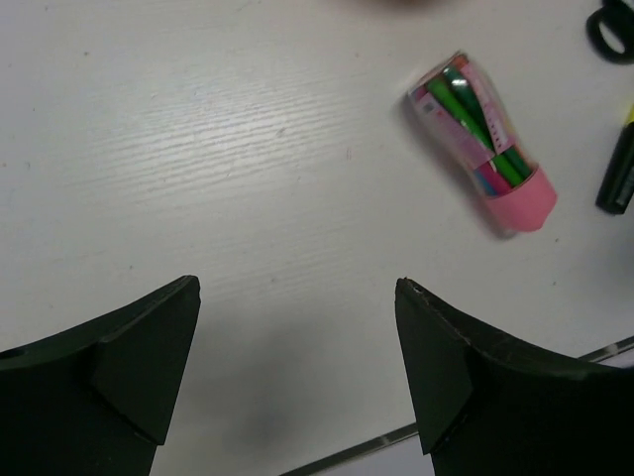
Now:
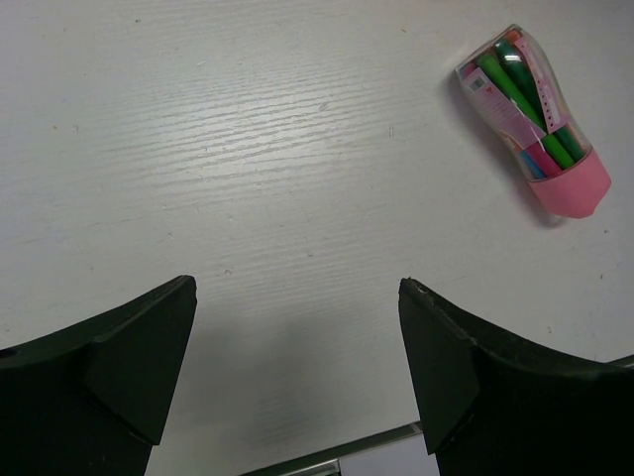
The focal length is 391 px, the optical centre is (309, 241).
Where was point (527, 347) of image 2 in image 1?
on the gripper
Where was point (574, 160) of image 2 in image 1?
[522, 177]
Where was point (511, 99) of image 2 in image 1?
[461, 122]
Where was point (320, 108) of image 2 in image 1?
[277, 134]
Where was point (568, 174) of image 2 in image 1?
[517, 191]
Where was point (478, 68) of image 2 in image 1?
[429, 93]
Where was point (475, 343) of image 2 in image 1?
on the gripper
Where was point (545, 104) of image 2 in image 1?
[492, 127]
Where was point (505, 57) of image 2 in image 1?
[453, 82]
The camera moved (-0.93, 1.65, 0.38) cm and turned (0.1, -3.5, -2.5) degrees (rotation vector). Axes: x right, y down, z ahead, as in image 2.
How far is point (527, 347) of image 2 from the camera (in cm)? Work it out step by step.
Same point in image 1: it moves with the camera, so can't triangulate
Estimated depth ≈ 8.0 cm
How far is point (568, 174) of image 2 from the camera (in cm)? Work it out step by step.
Same point in image 1: (517, 191)
Lens distortion: small
Without the rotation = (517, 191) rotated by (-0.1, 3.5, 2.5) degrees = (551, 200)
Shift in y = 200 - 174 = 26 px
Pixels from centre = 200 - 241 = -41 px
Depth = (focal length × move down - pixels from centre × move ahead) / shift = (391 × 1.65 - (-41) × 0.38) / 26 = (645.15 - (-15.58)) / 26 = 660.73 / 26 = 25.4 cm
